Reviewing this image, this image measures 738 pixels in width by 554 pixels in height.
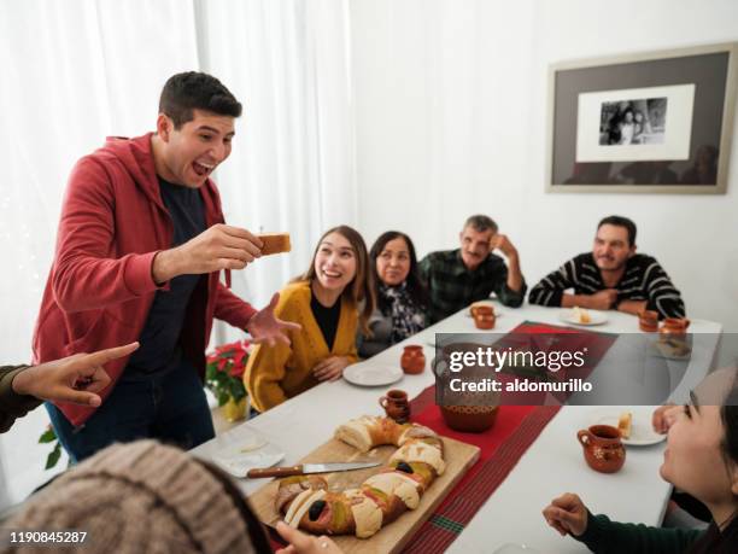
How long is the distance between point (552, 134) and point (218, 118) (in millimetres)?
2828

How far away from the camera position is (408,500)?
0.98 metres

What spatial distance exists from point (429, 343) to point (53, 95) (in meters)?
1.99

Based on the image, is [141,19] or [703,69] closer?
[141,19]

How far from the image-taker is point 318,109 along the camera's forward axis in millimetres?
3953

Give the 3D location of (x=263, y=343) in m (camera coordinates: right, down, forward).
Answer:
(-0.37, 0.23, 1.78)

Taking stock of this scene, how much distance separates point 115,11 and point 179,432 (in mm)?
2064

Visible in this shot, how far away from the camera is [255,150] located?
3.36m

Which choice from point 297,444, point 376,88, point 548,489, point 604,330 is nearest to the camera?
point 548,489

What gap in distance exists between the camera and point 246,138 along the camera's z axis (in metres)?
3.31

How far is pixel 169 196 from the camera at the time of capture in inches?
62.3

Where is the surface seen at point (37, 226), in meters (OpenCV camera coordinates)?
(-1.45, -0.22, 2.23)

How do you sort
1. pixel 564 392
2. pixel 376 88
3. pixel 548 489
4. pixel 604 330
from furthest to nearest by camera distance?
pixel 376 88, pixel 604 330, pixel 564 392, pixel 548 489

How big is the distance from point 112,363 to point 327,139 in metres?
2.96

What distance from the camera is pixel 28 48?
216 centimetres

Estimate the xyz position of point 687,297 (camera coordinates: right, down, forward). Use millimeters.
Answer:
(2127, 137, 3406)

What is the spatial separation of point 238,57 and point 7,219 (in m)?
1.70

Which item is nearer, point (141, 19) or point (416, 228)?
point (141, 19)

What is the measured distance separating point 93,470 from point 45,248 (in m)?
2.23

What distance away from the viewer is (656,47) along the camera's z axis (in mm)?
3234

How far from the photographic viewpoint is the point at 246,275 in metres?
3.36

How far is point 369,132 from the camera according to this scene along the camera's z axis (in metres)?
4.40

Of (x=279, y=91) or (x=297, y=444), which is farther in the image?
(x=279, y=91)
